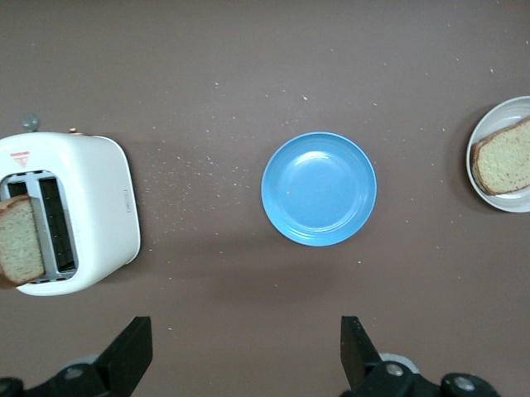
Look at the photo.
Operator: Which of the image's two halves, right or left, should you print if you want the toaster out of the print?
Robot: right
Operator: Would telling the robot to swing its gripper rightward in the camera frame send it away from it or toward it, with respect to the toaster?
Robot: away from it
